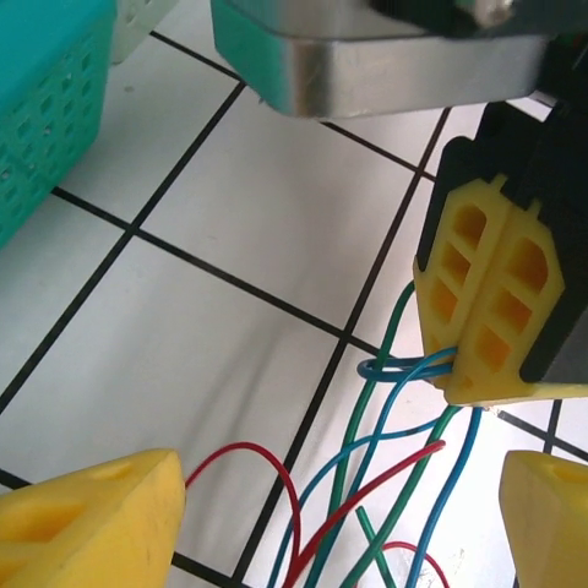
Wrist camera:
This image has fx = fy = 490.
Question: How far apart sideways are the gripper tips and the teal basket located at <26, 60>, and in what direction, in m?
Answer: 0.066 metres left

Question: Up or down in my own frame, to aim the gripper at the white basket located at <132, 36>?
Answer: up

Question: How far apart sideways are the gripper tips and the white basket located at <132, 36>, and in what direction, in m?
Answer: 0.096 metres left

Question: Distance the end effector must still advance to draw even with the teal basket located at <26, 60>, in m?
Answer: 0.042 metres

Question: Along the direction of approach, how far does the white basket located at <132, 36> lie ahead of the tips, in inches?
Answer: 7.2 inches

